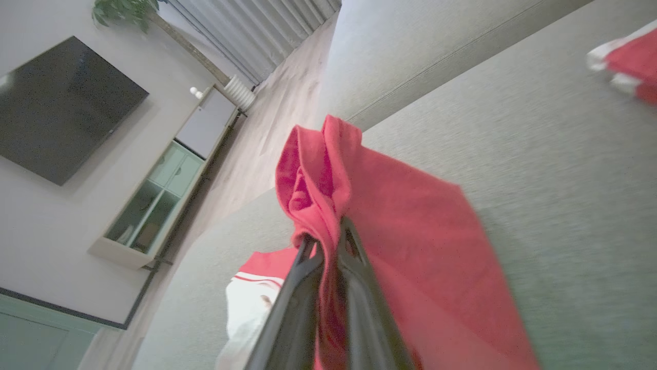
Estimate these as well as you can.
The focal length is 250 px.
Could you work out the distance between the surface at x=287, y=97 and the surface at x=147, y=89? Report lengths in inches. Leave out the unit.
58.0

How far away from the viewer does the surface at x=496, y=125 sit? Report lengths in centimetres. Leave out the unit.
21.9

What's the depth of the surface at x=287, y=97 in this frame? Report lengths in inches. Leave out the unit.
89.1

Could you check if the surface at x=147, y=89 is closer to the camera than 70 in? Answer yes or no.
No.

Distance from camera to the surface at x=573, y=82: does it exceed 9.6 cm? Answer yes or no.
Yes.

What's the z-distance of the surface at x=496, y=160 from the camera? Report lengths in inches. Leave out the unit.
7.9

